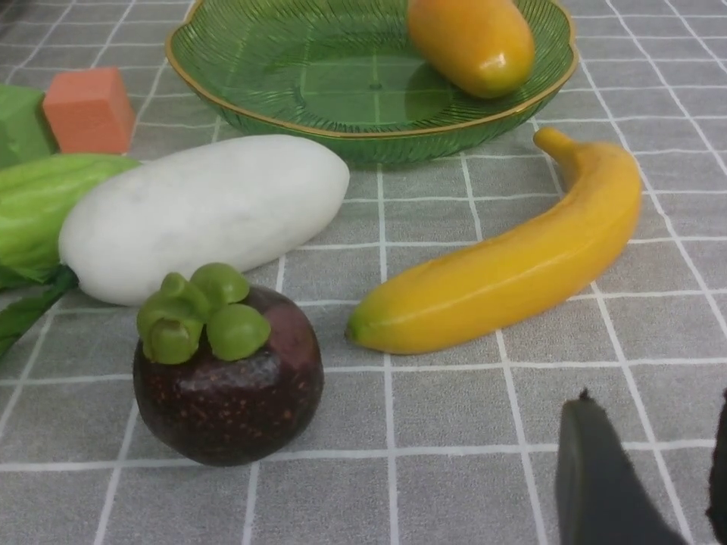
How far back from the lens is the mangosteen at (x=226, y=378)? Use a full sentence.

The mangosteen at (x=226, y=378) lies at roughly 22 cm from the camera.

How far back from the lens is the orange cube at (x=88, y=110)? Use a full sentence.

The orange cube at (x=88, y=110) lies at roughly 39 cm from the camera.

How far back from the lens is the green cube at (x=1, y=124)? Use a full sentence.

The green cube at (x=1, y=124) lies at roughly 38 cm from the camera.

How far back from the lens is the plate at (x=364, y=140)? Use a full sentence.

The plate at (x=364, y=140) lies at roughly 36 cm from the camera.

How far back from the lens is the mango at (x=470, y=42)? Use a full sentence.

The mango at (x=470, y=42) lies at roughly 42 cm from the camera.

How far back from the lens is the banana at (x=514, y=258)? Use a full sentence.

The banana at (x=514, y=258) lies at roughly 28 cm from the camera.

